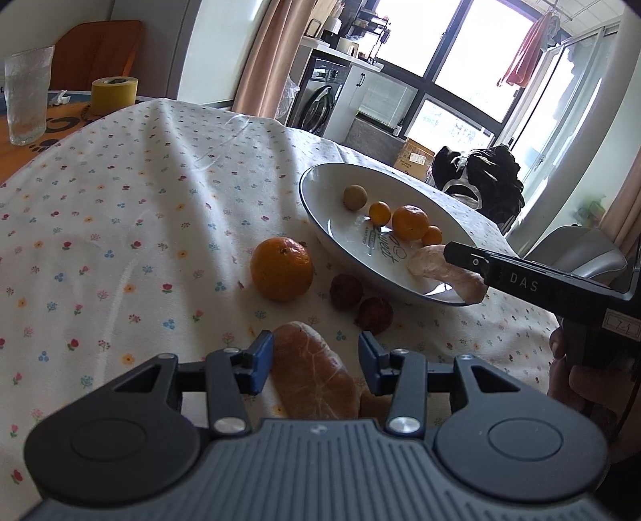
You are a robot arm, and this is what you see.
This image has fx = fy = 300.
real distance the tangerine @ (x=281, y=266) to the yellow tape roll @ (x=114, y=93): 40.4cm.
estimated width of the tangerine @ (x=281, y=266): 4.0cm.
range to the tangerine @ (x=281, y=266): 18.5cm.
